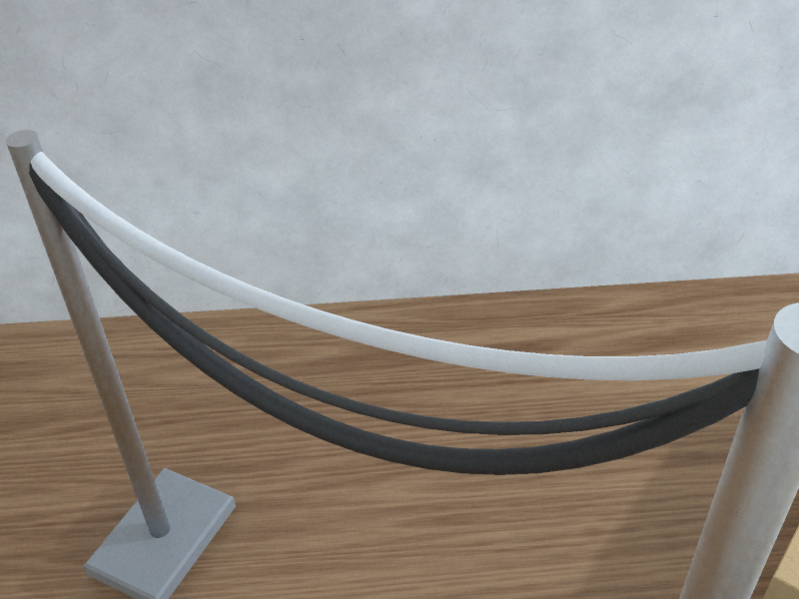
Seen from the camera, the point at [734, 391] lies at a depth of 32.8 cm.
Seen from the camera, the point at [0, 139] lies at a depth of 89.0 cm.
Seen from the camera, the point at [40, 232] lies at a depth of 46.2 cm.
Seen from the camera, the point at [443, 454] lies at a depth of 43.5 cm.
